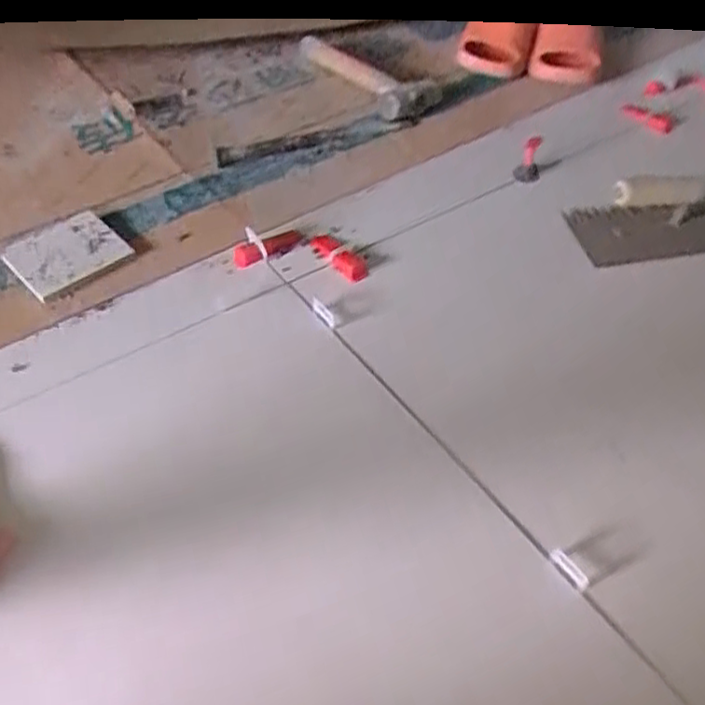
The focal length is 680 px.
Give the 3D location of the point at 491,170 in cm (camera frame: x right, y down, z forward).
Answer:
(19.3, -25.3, 93.9)

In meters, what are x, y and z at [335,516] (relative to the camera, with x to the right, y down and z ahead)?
(-0.016, 0.152, 0.631)

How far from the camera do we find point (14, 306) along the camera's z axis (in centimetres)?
70.1

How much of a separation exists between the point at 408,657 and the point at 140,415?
0.336m

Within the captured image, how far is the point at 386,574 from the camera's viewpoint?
23.88 inches

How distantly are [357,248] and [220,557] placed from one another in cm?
39.3

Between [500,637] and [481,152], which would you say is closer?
[500,637]

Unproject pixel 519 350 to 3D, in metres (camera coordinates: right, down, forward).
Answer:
(0.193, -0.003, 0.781)

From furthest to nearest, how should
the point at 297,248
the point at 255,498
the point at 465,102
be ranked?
the point at 465,102, the point at 297,248, the point at 255,498

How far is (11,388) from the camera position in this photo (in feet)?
2.099

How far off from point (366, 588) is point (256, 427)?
211 millimetres

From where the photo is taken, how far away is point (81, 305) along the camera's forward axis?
70.7cm

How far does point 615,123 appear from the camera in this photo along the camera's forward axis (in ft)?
3.297

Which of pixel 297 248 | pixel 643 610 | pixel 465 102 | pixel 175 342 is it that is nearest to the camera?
pixel 643 610

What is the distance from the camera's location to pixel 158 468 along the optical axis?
0.640 meters

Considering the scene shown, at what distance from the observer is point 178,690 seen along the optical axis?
1.799 feet

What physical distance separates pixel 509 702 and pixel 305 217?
1.925ft

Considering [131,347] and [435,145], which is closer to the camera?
[131,347]

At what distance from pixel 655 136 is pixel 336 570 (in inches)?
32.88

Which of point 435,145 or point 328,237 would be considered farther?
point 435,145

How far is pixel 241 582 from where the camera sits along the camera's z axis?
1.936ft

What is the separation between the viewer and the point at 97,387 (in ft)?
2.155
